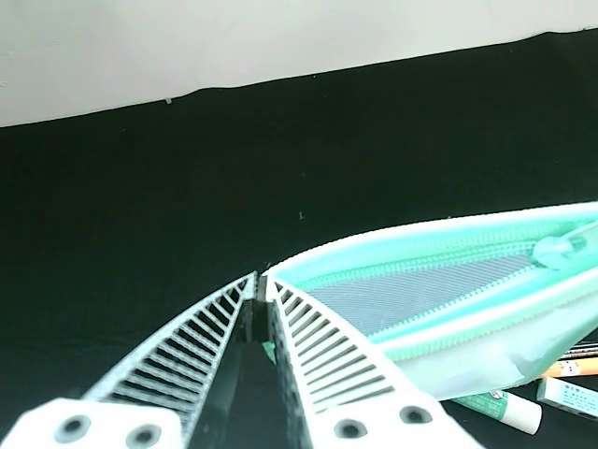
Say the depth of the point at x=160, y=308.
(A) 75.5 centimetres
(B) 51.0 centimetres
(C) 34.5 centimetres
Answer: C
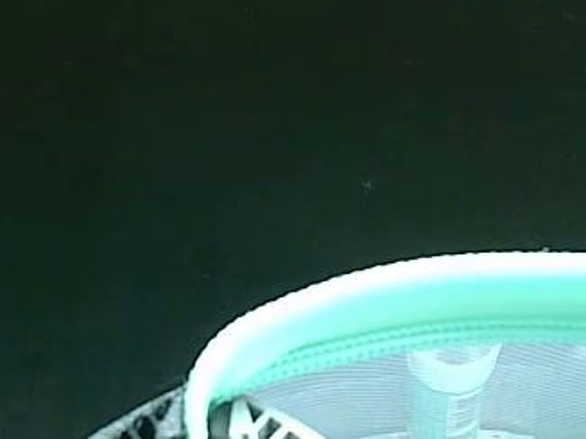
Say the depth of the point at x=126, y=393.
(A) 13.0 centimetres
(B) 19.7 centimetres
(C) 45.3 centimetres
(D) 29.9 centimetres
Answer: D
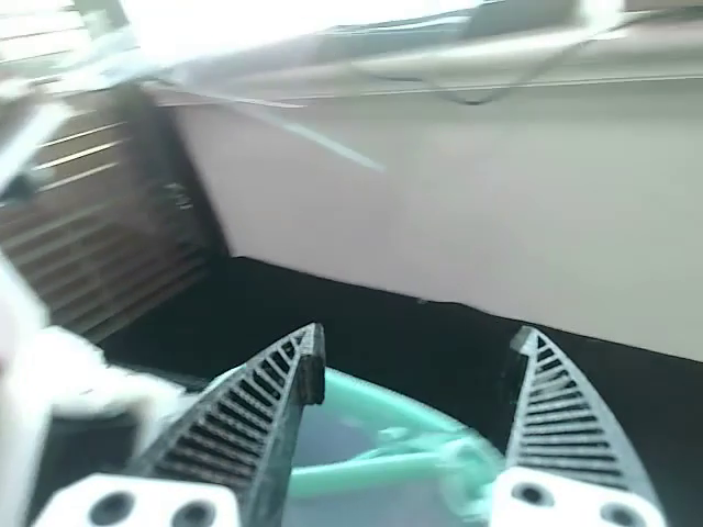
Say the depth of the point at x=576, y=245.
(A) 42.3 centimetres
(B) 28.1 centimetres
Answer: A
